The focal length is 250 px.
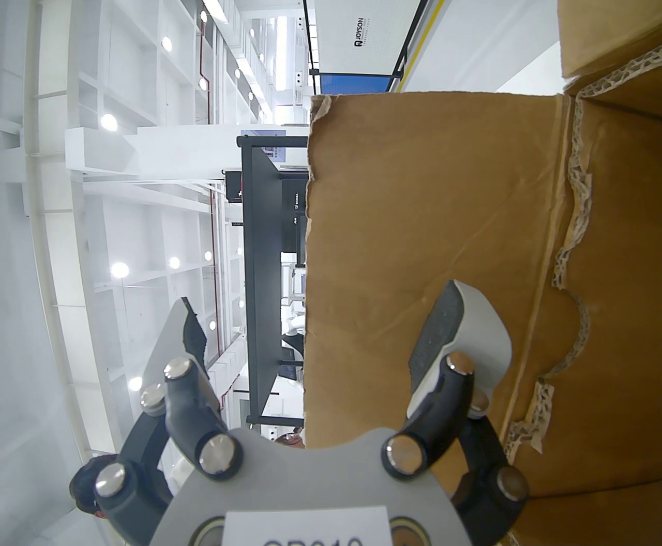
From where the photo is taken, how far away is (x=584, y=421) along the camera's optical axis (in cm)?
12.9

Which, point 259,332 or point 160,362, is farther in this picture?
point 259,332

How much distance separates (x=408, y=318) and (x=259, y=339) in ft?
2.10

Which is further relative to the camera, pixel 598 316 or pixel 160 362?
pixel 598 316

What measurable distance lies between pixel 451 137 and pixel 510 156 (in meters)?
0.03

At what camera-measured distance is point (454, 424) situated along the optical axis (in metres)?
0.07

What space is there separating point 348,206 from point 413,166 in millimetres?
36

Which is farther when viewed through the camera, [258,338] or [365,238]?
[258,338]

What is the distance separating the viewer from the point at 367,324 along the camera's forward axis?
0.441ft

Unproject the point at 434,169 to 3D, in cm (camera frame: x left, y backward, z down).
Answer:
(-5.2, -11.6, -5.1)

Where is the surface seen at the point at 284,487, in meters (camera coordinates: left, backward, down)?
(0.009, -0.054, 0.045)

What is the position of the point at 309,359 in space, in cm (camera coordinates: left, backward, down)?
(0.9, -14.3, 4.6)

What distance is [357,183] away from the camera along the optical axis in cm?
12.1

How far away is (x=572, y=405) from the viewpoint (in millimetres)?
127

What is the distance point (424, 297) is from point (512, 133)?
0.287 ft

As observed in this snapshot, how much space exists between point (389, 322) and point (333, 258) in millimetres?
45

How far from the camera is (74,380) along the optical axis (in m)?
3.21

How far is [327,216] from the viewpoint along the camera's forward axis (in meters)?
0.13

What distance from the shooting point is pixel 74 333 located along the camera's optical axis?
3109mm

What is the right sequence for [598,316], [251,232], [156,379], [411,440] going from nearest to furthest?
[411,440] → [156,379] → [598,316] → [251,232]

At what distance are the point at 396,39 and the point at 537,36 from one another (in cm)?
201.3

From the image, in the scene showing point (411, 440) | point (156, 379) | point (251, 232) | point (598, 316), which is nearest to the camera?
point (411, 440)

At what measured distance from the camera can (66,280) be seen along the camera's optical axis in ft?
9.82
